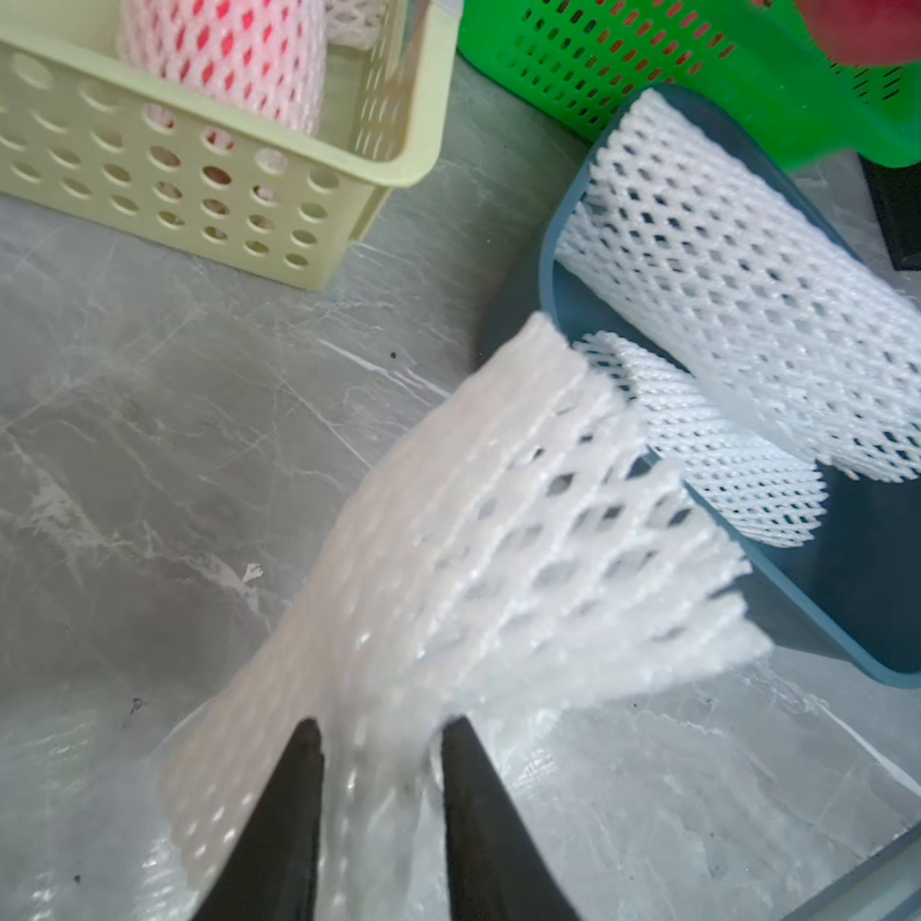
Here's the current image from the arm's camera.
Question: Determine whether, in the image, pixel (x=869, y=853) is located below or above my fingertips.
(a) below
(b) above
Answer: a

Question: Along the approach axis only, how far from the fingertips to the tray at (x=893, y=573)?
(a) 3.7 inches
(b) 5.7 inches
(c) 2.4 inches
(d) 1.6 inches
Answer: b

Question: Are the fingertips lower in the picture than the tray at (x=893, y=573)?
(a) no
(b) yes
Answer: b

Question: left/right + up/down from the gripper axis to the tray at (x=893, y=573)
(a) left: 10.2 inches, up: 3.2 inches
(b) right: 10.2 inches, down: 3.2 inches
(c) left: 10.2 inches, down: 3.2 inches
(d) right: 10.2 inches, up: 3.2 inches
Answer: b

